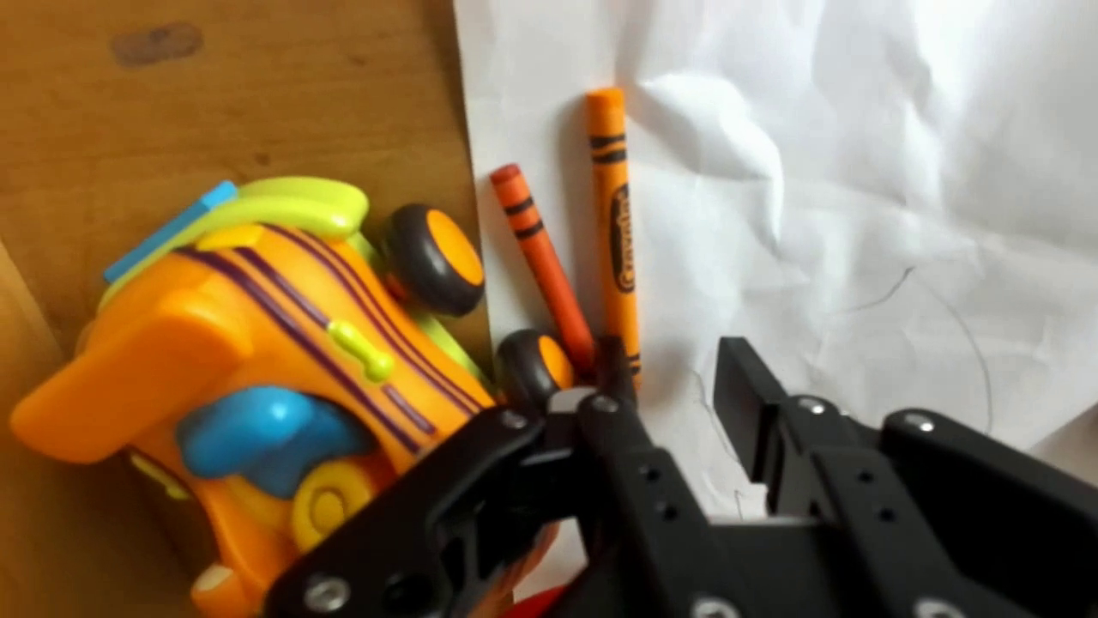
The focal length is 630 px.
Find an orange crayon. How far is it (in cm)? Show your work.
Location: (612, 215)
Opposite edges: (603, 89), (619, 336)
Span in pixels = sqrt((619 - 603)**2 + (336 - 89)**2) = 248 px
Physical span ~ 6.3 cm
Distance from the camera = focal length * physical span / span in pixels = 630 * 6.3 / 248 = 16.0 cm
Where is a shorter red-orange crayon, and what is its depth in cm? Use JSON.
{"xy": [550, 267], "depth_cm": 15.7}
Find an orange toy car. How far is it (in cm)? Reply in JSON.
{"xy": [291, 343], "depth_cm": 12.2}
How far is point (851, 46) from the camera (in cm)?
14.0
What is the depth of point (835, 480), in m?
0.10
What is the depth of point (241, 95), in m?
0.14
